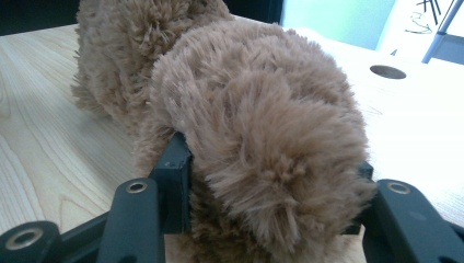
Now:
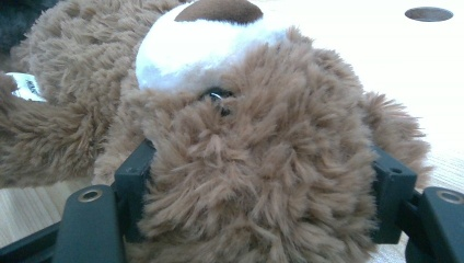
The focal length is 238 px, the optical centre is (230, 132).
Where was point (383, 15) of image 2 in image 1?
[353, 68]
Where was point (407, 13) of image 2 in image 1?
[372, 68]
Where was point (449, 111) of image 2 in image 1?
[390, 152]
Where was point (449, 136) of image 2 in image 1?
[387, 171]
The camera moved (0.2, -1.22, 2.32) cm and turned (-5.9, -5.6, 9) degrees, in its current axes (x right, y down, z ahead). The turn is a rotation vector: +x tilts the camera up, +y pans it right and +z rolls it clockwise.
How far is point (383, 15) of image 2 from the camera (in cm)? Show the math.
Same point in image 1: (353, 68)
Lens distortion: small
Without the rotation = (353, 68) rotated by (5.9, 5.6, -9) degrees = (375, 14)
Disparity in x = 375 - 383 = -8 px, too small to triangulate
Estimated depth ≈ 31.4 cm
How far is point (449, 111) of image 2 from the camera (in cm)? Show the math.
Same point in image 1: (390, 152)
Lens distortion: small
Without the rotation = (390, 152) rotated by (5.9, 5.6, -9) degrees = (426, 99)
Disparity in x = 426 - 449 = -23 px
Pixels from centre = 426 - 230 = 196 px
Depth = (focal length * move right - pixels from centre * move ahead) / disparity = (238 * 0.2 - 196 * 2.32) / (-23) = (47.6 - 454.72) / (-23) = -407.12 / (-23) = 17.7 cm
